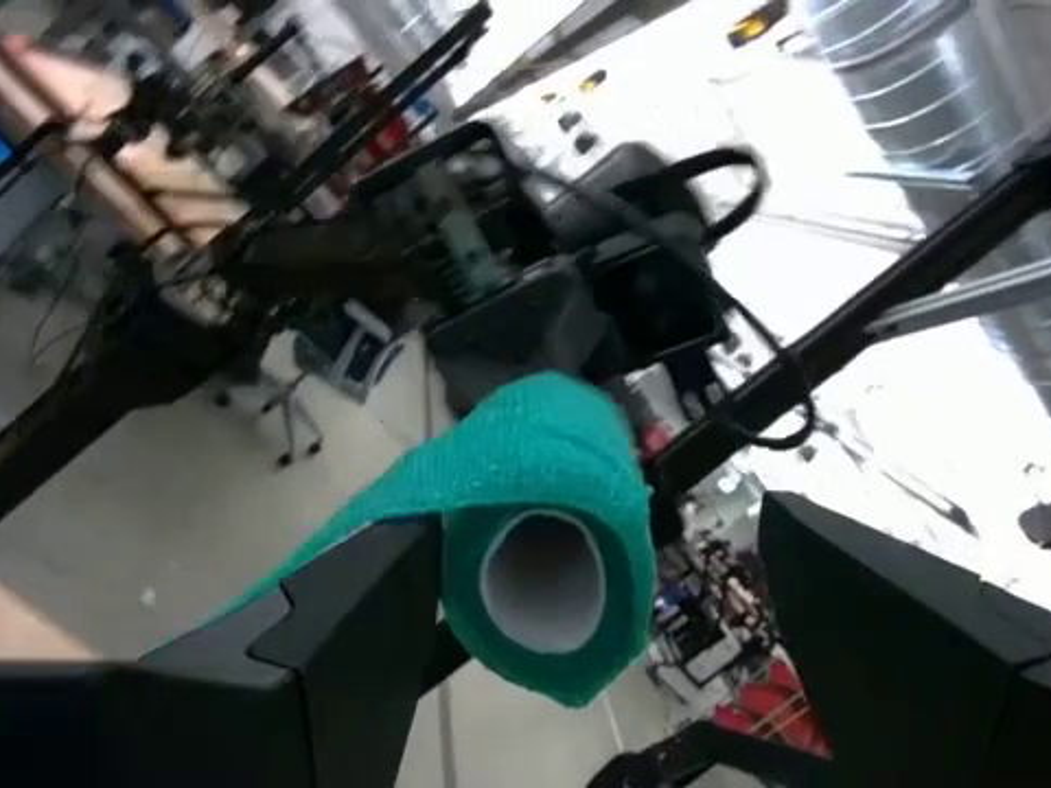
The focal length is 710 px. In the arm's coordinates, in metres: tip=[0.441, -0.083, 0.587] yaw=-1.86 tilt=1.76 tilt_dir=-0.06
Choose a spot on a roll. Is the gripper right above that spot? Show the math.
Roll: pixel (530, 480)
Spot straight below the gripper: (468, 626)
Error right in the image ≈ -0.012 m (measured parallel to the ground, though from here the point appears right of the landing spot)
Error up in the image ≈ -0.005 m (measured parallel to the ground, though from here the point appears above the landing spot)
Image right, in the arm's axes = (cos(yaw), sin(yaw)) = (cos(-1.86), sin(-1.86)) = (-0.285, -0.958)
Image up, in the arm's axes = (-sin(yaw), cos(yaw)) = (0.958, -0.285)
Move = error right * image right + error up * image up = -0.012 * (-0.285, -0.958) + (-0.005) * (0.958, -0.285) = (-0.001, 0.013) m
Target = tip + move = (0.441, -0.083) + (-0.001, 0.013) = (0.440, -0.070) m
Distance to move = sqrt((-0.001)^2 + 0.013^2) = 0.013 m
Lined up (within 0.02 m)? 0.013 < 0.02, so yes
